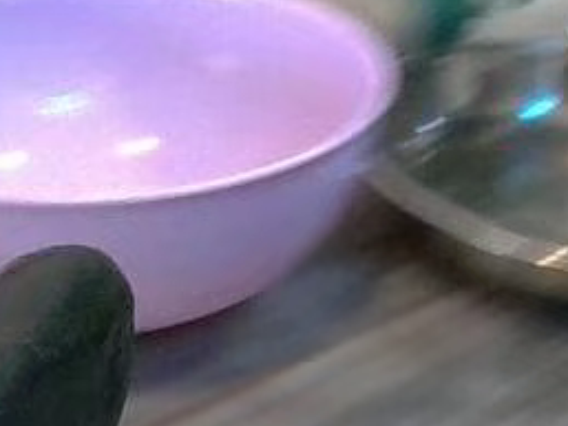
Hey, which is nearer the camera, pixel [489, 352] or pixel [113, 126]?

pixel [489, 352]

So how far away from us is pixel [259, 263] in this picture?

221 mm

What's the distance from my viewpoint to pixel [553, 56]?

345 mm

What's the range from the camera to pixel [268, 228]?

210 mm

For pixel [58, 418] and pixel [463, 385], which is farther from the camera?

pixel [463, 385]

